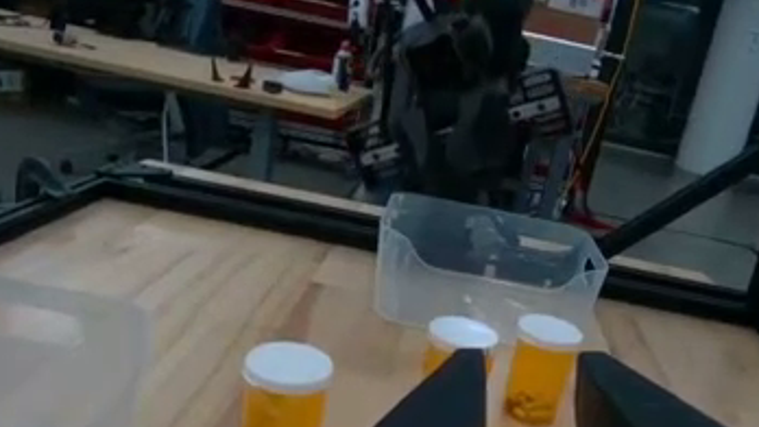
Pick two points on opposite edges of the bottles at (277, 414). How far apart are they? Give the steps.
Physical span ≈ 4.1 cm
Edges: (243, 413), (323, 417)
Span in pixels = √((323 - 243)² + (417 - 413)²) = 80 px
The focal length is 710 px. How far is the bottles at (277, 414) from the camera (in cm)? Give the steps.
Distance from the camera = focal length · physical span / span in pixels = 710 · 4.1 / 80 = 36.4 cm
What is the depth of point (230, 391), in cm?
45.9
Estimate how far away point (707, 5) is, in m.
4.838
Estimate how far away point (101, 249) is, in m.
0.614
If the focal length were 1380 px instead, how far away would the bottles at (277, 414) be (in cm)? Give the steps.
Distance from the camera = focal length · physical span / span in pixels = 1380 · 4.1 / 80 = 70.7 cm
